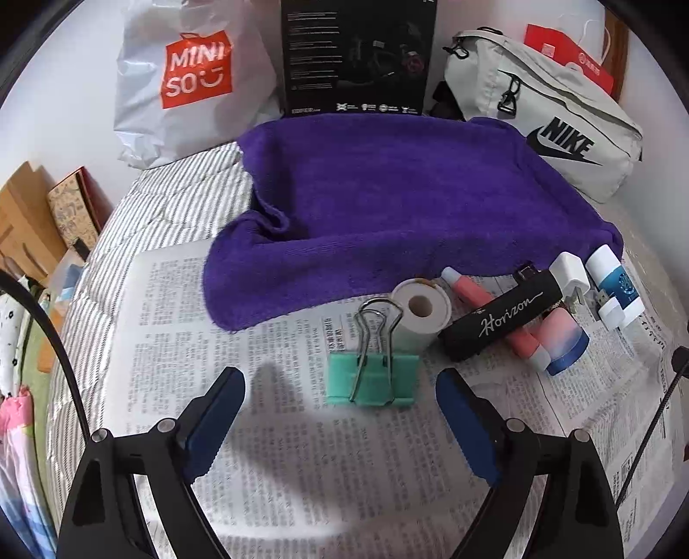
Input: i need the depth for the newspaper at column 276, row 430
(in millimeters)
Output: I'd estimate 112 millimeters.
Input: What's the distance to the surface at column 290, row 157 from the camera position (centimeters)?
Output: Around 22.9 centimeters.
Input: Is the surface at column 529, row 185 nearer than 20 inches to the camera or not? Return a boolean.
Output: True
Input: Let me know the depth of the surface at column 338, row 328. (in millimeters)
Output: About 144 millimeters.
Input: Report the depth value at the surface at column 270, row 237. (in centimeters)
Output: It's about 13.9 centimeters away.
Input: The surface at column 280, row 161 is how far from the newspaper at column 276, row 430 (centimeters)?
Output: Roughly 21.3 centimeters in a straight line.
